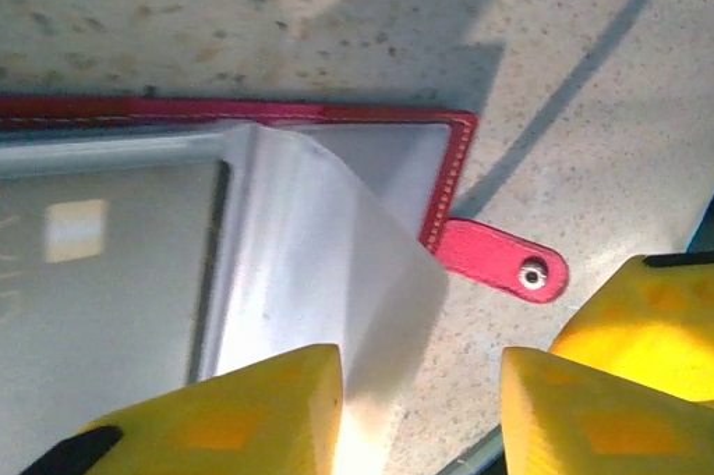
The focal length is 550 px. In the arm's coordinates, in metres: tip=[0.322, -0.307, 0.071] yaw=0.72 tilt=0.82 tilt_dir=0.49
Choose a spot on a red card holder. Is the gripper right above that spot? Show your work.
Red card holder: at (488, 255)
Where the gripper would land: (260, 236)
Gap right in the image: about 0.077 m
Gap up in the image: about -0.054 m
Image right, in the arm's axes = (cos(yaw), sin(yaw)) = (cos(0.72), sin(0.72)) = (0.752, 0.659)
Image up, in the arm's axes = (-sin(yaw), cos(yaw)) = (-0.659, 0.752)
Move = gap right * image right + gap up * image up = 0.077 * (0.752, 0.659) + (-0.054) * (-0.659, 0.752) = (0.093, 0.010) m
Target = tip + move = (0.322, -0.307) + (0.093, 0.010) = (0.415, -0.297) m
Distance to move = sqrt(0.093^2 + 0.010^2) = 0.094 m
Lined up (within 0.02 m)? 0.094 >= 0.02, so no
